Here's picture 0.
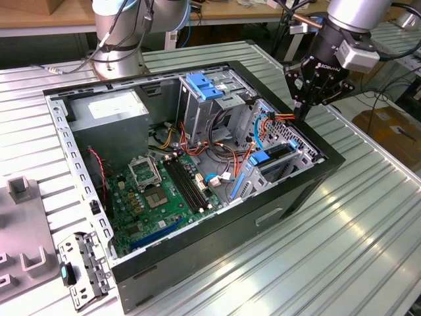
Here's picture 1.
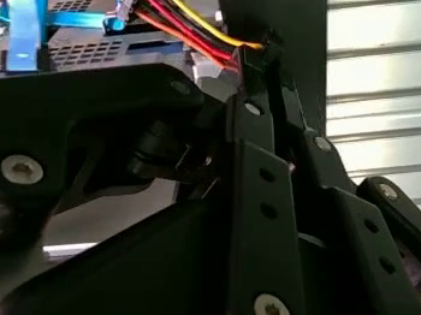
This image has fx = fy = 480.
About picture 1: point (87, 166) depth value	10.3 centimetres.
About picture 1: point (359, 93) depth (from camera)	37.9 centimetres.
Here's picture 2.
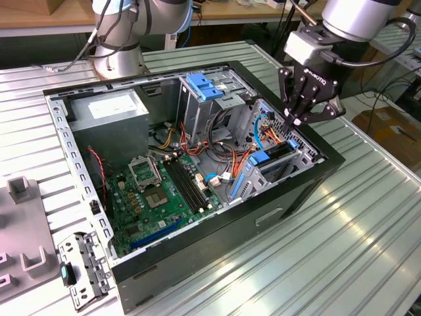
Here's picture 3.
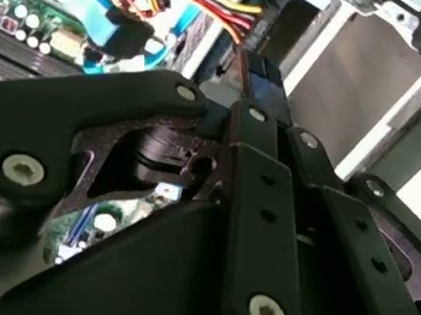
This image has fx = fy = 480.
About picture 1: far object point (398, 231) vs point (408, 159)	Point (408, 159).
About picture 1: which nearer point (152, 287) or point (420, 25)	Point (152, 287).
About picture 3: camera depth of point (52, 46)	33.7 centimetres.
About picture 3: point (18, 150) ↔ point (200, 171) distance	5.2 centimetres.
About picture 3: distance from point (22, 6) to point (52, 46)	3.3 centimetres.
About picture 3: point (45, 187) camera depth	7.1 centimetres.
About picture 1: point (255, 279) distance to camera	7.1 centimetres.
